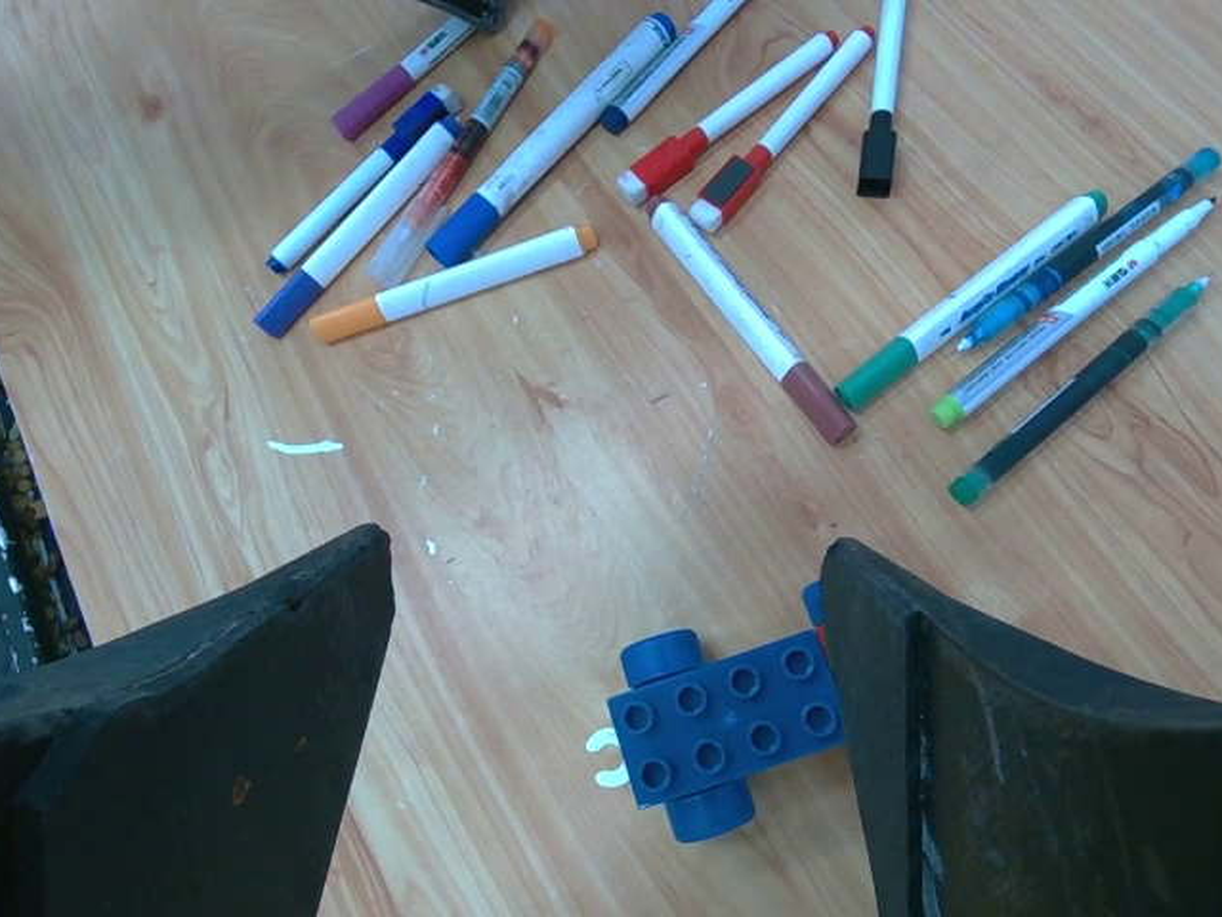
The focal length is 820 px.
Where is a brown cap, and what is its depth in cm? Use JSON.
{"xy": [804, 386], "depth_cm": 29.4}
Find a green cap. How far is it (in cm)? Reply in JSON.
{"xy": [896, 358], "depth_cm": 29.1}
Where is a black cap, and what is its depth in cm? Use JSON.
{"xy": [879, 144], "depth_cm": 31.6}
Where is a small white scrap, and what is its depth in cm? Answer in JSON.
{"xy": [321, 447], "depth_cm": 33.0}
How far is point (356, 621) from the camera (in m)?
0.129
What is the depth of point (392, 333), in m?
0.340
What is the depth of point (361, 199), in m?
0.362
